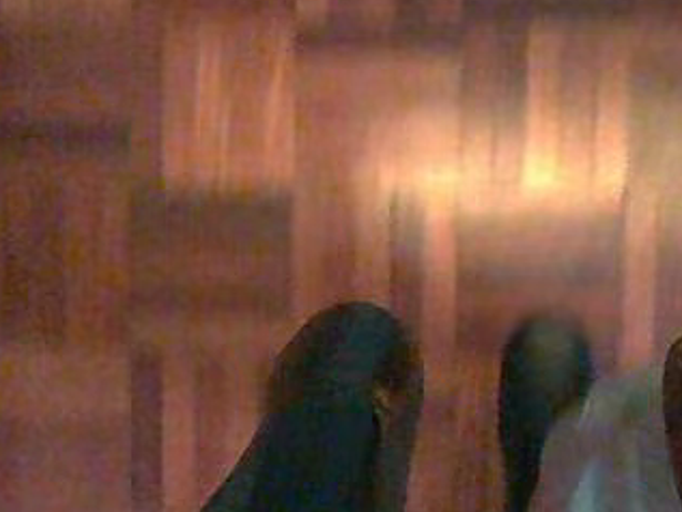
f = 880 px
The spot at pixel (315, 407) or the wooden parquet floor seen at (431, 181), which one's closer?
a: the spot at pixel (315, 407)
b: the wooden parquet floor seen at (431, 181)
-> a
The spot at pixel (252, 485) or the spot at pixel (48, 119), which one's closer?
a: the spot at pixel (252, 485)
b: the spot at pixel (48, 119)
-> a
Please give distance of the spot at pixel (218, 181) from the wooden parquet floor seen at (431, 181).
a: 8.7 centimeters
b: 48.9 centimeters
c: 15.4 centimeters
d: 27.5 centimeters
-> c
